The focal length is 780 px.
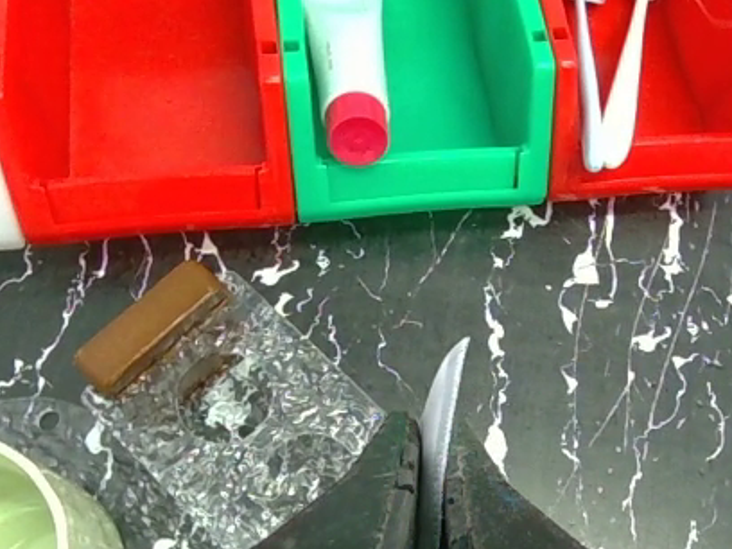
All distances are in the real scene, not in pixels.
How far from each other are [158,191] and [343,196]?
0.268 ft

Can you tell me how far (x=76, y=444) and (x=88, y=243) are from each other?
0.326 ft

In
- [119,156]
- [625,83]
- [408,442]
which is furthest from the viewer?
[119,156]

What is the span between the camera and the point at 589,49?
402mm

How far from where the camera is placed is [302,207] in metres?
0.364

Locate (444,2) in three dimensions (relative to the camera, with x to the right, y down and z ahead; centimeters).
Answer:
(4.7, -15.7, 46.1)

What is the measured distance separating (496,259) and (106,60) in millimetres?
232

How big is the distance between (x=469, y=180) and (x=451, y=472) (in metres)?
0.273

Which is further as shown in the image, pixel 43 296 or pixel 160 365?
pixel 43 296

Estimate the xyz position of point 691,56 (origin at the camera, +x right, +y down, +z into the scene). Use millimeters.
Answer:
(186, -124, 435)

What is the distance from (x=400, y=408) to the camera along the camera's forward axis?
1.182 feet

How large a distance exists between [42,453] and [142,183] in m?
0.126

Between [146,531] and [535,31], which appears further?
[535,31]

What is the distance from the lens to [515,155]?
36.7cm

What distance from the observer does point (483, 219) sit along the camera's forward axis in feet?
1.325

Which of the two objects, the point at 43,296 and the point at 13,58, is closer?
the point at 13,58

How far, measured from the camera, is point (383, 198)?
1.208 ft

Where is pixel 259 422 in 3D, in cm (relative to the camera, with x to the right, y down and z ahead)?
(-3.9, 5.5, 29.0)

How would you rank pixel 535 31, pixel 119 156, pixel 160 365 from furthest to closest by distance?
pixel 119 156 > pixel 535 31 > pixel 160 365

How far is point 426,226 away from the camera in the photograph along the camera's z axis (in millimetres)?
401

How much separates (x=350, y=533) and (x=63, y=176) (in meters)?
0.349

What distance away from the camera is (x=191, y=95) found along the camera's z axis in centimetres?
42.7

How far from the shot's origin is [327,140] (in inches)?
13.77
